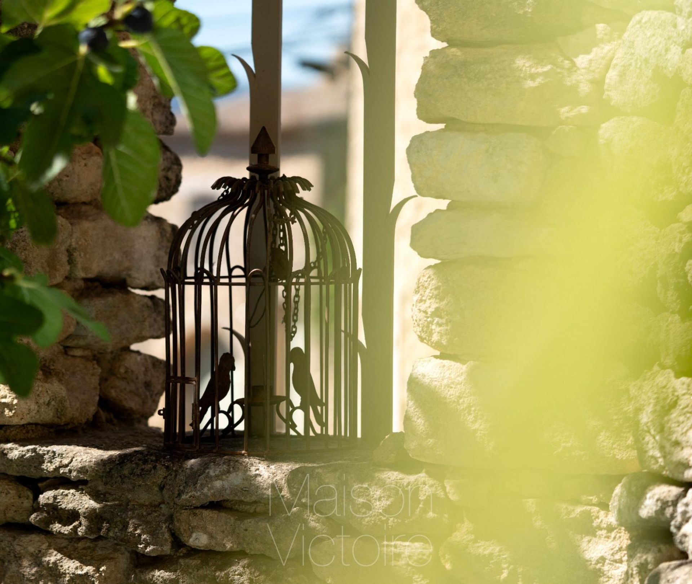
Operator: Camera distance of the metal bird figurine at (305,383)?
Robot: The camera is 5.9 ft from the metal bird figurine at (305,383).
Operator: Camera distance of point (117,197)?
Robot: The camera is 3.4 ft from point (117,197).
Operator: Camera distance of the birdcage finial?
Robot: The camera is 5.9 ft from the birdcage finial.
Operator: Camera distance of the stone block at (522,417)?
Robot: The camera is 5.0 ft from the stone block at (522,417).
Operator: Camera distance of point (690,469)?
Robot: The camera is 4.5 ft from point (690,469).
